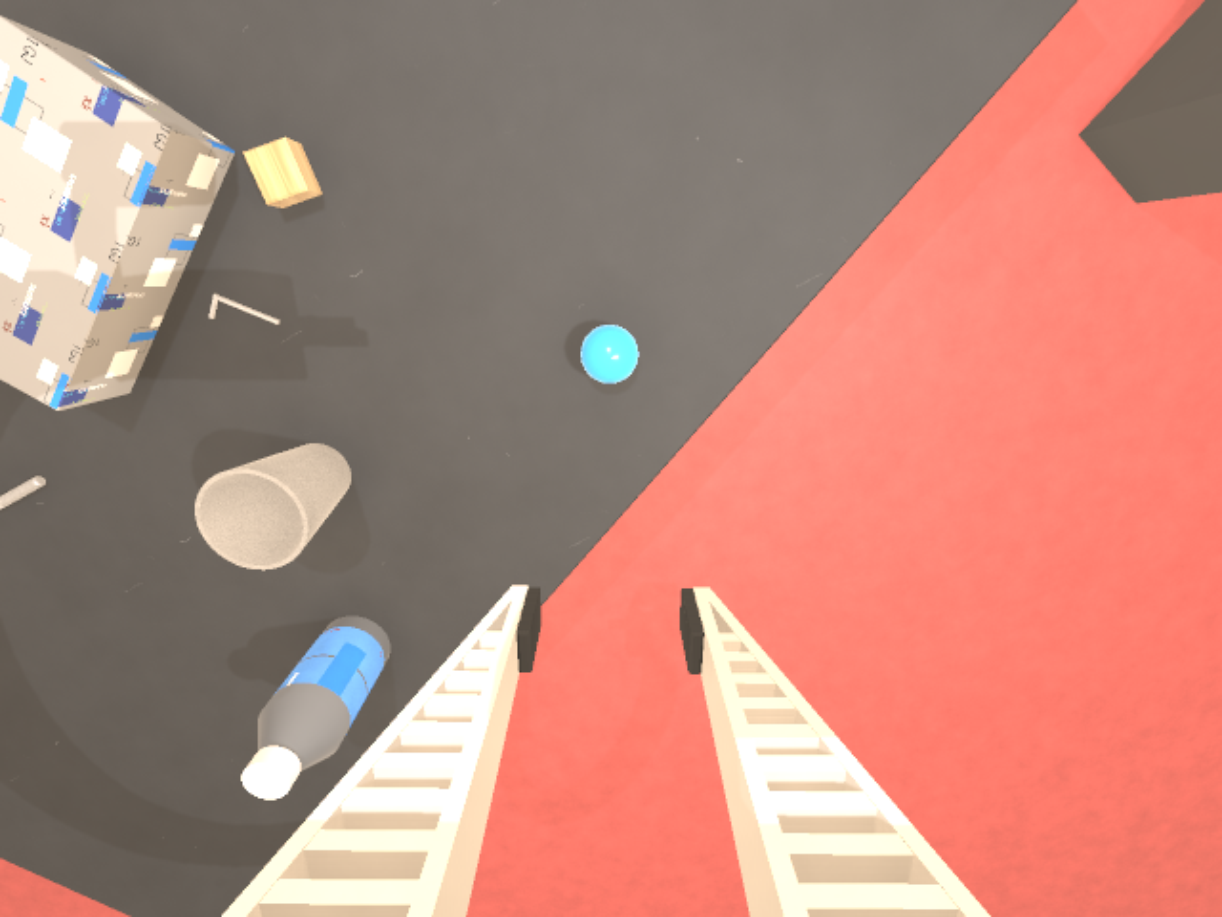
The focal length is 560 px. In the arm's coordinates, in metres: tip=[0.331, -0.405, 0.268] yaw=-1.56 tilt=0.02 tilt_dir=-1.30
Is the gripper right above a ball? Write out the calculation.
Ball: pixel (610, 354)
Going straight down, the gripper lands at: (604, 374)
Error right in the image ≈ 0.003 m
Error up in the image ≈ 0.014 m
Image right, in the arm's axes = (cos(yaw), sin(yaw)) = (cos(-1.56), sin(-1.56)) = (0.011, -1.000)
Image up, in the arm's axes = (-sin(yaw), cos(yaw)) = (1.000, 0.011)
Move = error right × image right + error up × image up = 0.003 × (0.011, -1.000) + 0.014 × (1.000, 0.011) = (0.014, -0.003) m
New position = tip + move = (0.331, -0.405) + (0.014, -0.003) = (0.345, -0.408) m
Distance to move = √(0.014² + (-0.003)²) = 0.014 m
Lined up (within 0.02 m)? 0.014 < 0.02, so yes
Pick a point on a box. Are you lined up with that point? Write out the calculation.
Box: pixel (90, 218)
Going straight down, the gripper lands at: (604, 374)
Error right in the image ≈ -0.295 m
Error up in the image ≈ 0.091 m
Image right, in the arm's axes = (cos(yaw), sin(yaw)) = (cos(-1.56), sin(-1.56)) = (0.011, -1.000)
Image up, in the arm's axes = (-sin(yaw), cos(yaw)) = (1.000, 0.011)
Move = error right × image right + error up × image up = -0.295 × (0.011, -1.000) + 0.091 × (1.000, 0.011) = (0.088, 0.296) m
New position = tip + move = (0.331, -0.405) + (0.088, 0.296) = (0.419, -0.109) m
Distance to move = √(0.088² + 0.296²) = 0.309 m
Lined up (within 0.02 m)? 0.309 ≥ 0.02, so no
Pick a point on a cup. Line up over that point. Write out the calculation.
Cup: pixel (266, 511)
Going straight down, the gripper lands at: (604, 374)
Error right in the image ≈ -0.241 m
Error up in the image ≈ -0.098 m
Image right, in the arm's axes = (cos(yaw), sin(yaw)) = (cos(-1.56), sin(-1.56)) = (0.011, -1.000)
Image up, in the arm's axes = (-sin(yaw), cos(yaw)) = (1.000, 0.011)
Move = error right × image right + error up × image up = -0.241 × (0.011, -1.000) + (-0.098) × (1.000, 0.011) = (-0.101, 0.240) m
New position = tip + move = (0.331, -0.405) + (-0.101, 0.240) = (0.230, -0.165) m
Distance to move = √((-0.101)² + 0.240²) = 0.260 m
Lined up already (within 0.02 m)? 0.260 ≥ 0.02, so no
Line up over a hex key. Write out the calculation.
Hex key: pixel (237, 306)
Going straight down, the gripper lands at: (604, 374)
Error right in the image ≈ -0.256 m
Error up in the image ≈ 0.041 m
Image right, in the arm's axes = (cos(yaw), sin(yaw)) = (cos(-1.56), sin(-1.56)) = (0.011, -1.000)
Image up, in the arm's axes = (-sin(yaw), cos(yaw)) = (1.000, 0.011)
Move = error right × image right + error up × image up = -0.256 × (0.011, -1.000) + 0.041 × (1.000, 0.011) = (0.038, 0.256) m
New position = tip + move = (0.331, -0.405) + (0.038, 0.256) = (0.369, -0.149) m
Distance to move = √(0.038² + 0.256²) = 0.259 m
Lined up already (within 0.02 m)? 0.259 ≥ 0.02, so no
